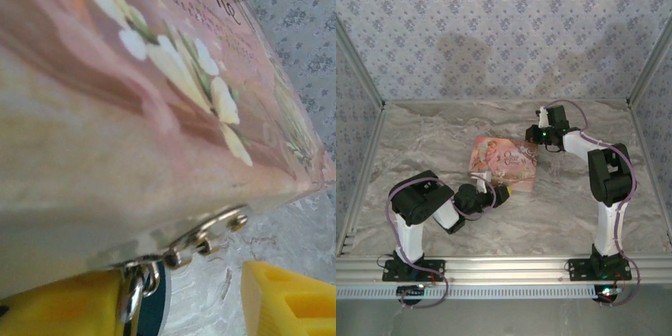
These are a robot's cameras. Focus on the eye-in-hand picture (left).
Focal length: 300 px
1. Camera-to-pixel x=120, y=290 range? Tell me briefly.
7.6 cm or so.
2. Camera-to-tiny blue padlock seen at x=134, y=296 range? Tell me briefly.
7.6 cm or so.
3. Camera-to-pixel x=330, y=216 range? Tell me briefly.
50.8 cm or so.
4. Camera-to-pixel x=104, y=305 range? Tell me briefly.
6.6 cm or so.
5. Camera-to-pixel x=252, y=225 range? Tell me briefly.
25.0 cm or so.
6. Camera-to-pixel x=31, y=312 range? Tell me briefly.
6.3 cm or so.
